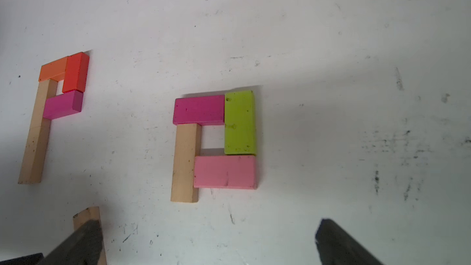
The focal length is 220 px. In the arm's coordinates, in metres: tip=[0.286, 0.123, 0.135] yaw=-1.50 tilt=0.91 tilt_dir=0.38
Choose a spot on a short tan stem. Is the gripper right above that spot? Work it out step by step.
Short tan stem: pixel (185, 163)
Going straight down, the gripper lands at: (259, 215)
Offset right in the picture ≈ -0.070 m
Offset up in the picture ≈ 0.045 m
Picture right, in the arm's axes = (cos(yaw), sin(yaw)) = (cos(-1.50), sin(-1.50)) = (0.071, -0.997)
Picture up, in the arm's axes = (-sin(yaw), cos(yaw)) = (0.997, 0.071)
Move = offset right × picture right + offset up × picture up = -0.070 × (0.071, -0.997) + 0.045 × (0.997, 0.071) = (0.040, 0.073) m
Goal = tip + move = (0.286, 0.123) + (0.040, 0.073) = (0.326, 0.196) m
Length of the move = √(0.040² + 0.073²) = 0.083 m
Lined up (within 0.02 m)? 0.083 ≥ 0.02, so no
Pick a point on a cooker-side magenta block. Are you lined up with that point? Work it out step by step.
Cooker-side magenta block: pixel (63, 104)
Going straight down, the gripper lands at: (259, 215)
Offset right in the picture ≈ -0.271 m
Offset up in the picture ≈ 0.133 m
Picture right, in the arm's axes = (cos(yaw), sin(yaw)) = (cos(-1.50), sin(-1.50)) = (0.071, -0.997)
Picture up, in the arm's axes = (-sin(yaw), cos(yaw)) = (0.997, 0.071)
Move = offset right × picture right + offset up × picture up = -0.271 × (0.071, -0.997) + 0.133 × (0.997, 0.071) = (0.113, 0.280) m
Goal = tip + move = (0.286, 0.123) + (0.113, 0.280) = (0.399, 0.403) m
Length of the move = √(0.113² + 0.280²) = 0.302 m
Lined up (within 0.02 m)? 0.302 ≥ 0.02, so no
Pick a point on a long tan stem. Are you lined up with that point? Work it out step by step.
Long tan stem: pixel (38, 136)
Going straight down, the gripper lands at: (259, 215)
Offset right in the picture ≈ -0.308 m
Offset up in the picture ≈ 0.091 m
Picture right, in the arm's axes = (cos(yaw), sin(yaw)) = (cos(-1.50), sin(-1.50)) = (0.071, -0.997)
Picture up, in the arm's axes = (-sin(yaw), cos(yaw)) = (0.997, 0.071)
Move = offset right × picture right + offset up × picture up = -0.308 × (0.071, -0.997) + 0.091 × (0.997, 0.071) = (0.069, 0.314) m
Goal = tip + move = (0.286, 0.123) + (0.069, 0.314) = (0.355, 0.437) m
Length of the move = √(0.069² + 0.314²) = 0.321 m
Lined up (within 0.02 m)? 0.321 ≥ 0.02, so no
